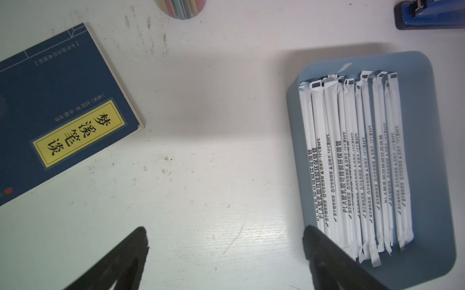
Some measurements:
How far off is the smooth grey-blue storage box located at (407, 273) from whoever took this picture (inches)? Reply in plain English.
Answer:
The camera sees the smooth grey-blue storage box at a depth of 8.3 inches.
If I wanted my jaws lined up with the navy notebook, how far would I slide sideways (inches)? Reply in plain English.
Answer:
The arm's lateral step to align the jaws with the navy notebook is 7.1 inches to the left.
need the TCP aimed at the smooth grey-blue storage box, camera frame up or down? Reply in plain English.
Answer:
Aiming the end effector at the smooth grey-blue storage box requires, in the camera image, a move down.
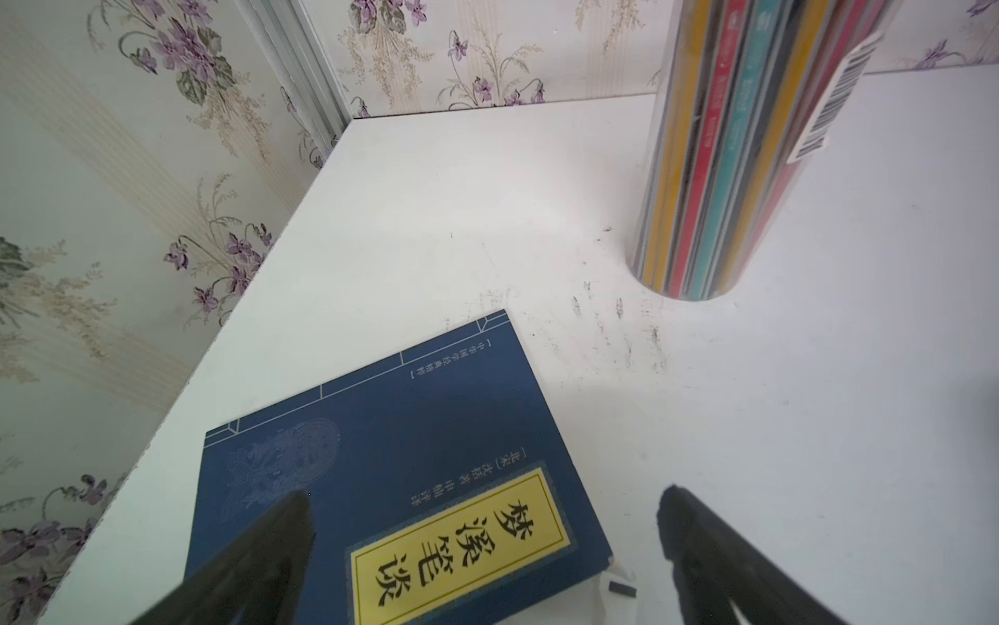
How far off is the navy notebook from whoever took this picture (inches)? Reply in plain English.
Answer:
The camera sees the navy notebook at a depth of 6.8 inches.
If I wanted my jaws lined up with the navy notebook, how far would I slide sideways (inches)? Reply in plain English.
Answer:
The arm's lateral step to align the jaws with the navy notebook is 1.4 inches to the left.
